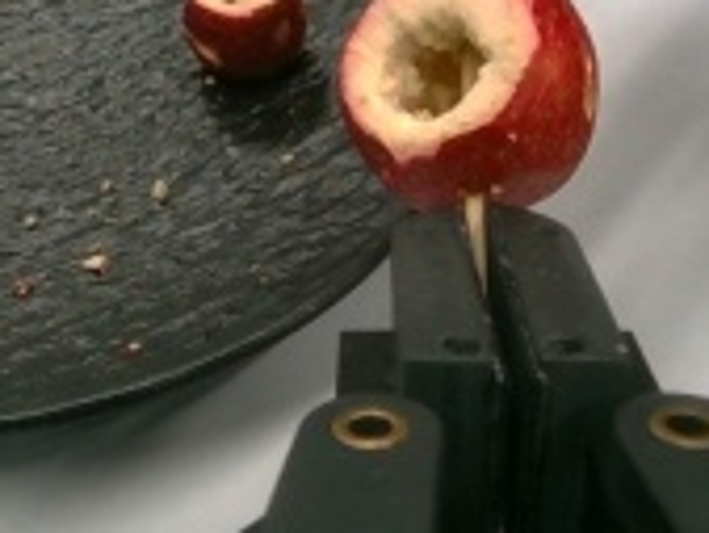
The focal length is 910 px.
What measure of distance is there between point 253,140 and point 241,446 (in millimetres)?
79

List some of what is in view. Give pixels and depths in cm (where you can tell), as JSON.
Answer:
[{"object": "cored red fruit", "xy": [467, 86]}, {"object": "thin wooden skewer", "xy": [480, 232], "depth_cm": 10.0}]

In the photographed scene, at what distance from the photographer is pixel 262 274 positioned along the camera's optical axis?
0.187 m

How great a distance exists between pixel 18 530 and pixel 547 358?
126 mm

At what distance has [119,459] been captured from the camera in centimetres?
17.7

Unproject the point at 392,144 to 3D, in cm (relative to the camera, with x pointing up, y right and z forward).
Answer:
(1.4, 0.4, 10.2)

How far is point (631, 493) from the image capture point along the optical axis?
2.54 inches

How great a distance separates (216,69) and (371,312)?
8.2 centimetres

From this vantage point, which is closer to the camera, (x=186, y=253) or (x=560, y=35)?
(x=560, y=35)

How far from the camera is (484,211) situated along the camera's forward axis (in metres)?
0.102

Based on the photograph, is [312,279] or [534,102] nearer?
[534,102]

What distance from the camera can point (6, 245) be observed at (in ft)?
0.651

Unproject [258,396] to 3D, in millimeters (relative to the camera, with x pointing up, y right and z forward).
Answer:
(-26, -20, 188)

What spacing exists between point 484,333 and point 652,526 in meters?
0.024

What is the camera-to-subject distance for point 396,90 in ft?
0.338

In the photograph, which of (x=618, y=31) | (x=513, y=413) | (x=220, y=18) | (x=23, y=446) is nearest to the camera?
(x=513, y=413)

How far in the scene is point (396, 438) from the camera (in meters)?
0.069

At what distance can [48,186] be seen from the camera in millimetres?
213
